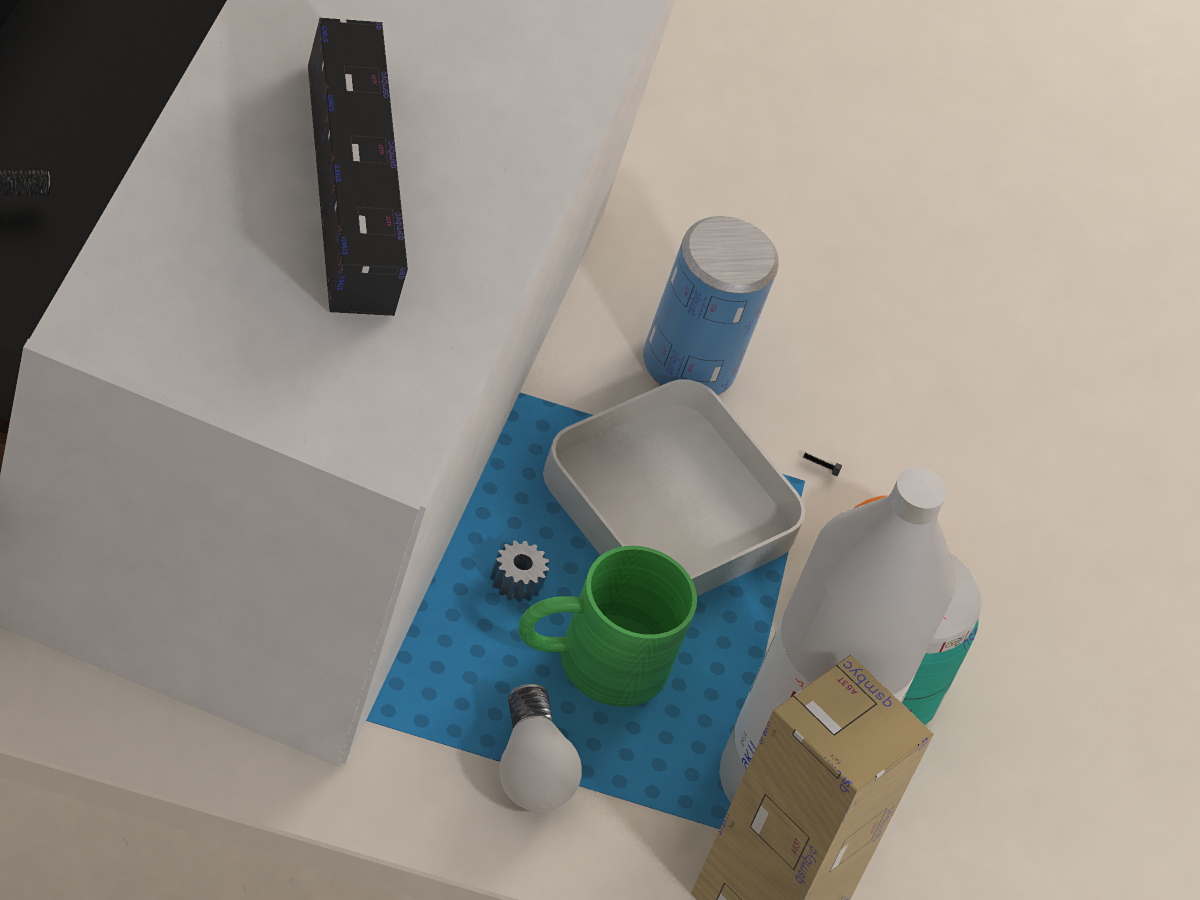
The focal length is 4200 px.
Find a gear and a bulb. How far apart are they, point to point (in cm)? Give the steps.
Gear: pixel (519, 571), depth ≈ 270.1 cm
Bulb: pixel (537, 754), depth ≈ 258.1 cm
Offset across the image ≈ 11.0 cm
Depth offset = 270.1 - 258.1 = 12.0 cm
Distance = √(offset across the image² + depth offset²) = √(11.0² + 12.0²) = 16.3 cm
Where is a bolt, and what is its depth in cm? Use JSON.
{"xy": [824, 464], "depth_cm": 283.4}
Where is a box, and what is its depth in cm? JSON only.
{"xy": [816, 792], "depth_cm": 245.4}
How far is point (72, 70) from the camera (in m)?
2.66
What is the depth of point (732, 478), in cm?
281.0
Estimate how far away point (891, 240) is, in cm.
298.0
